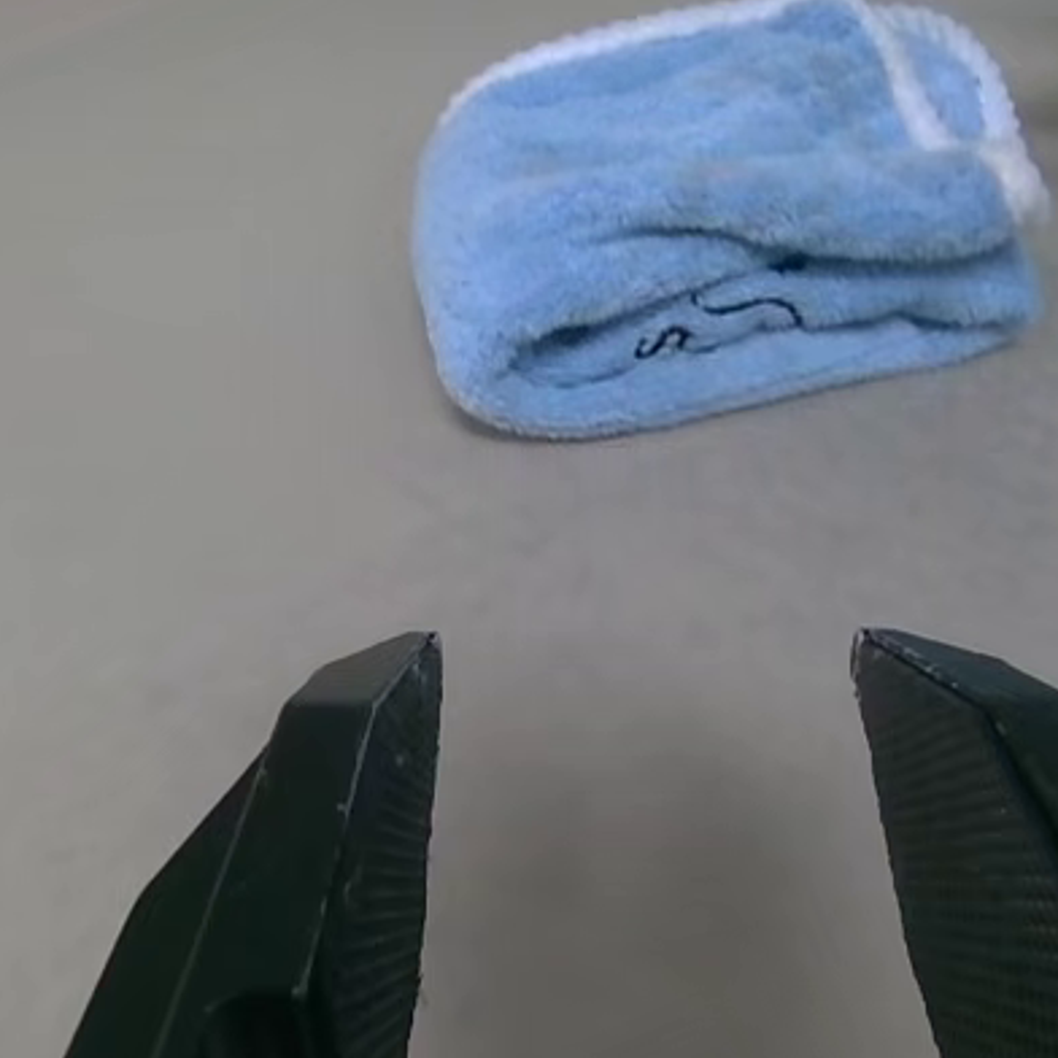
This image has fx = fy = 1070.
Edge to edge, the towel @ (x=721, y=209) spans 5in.
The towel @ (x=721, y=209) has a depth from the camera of 8in.
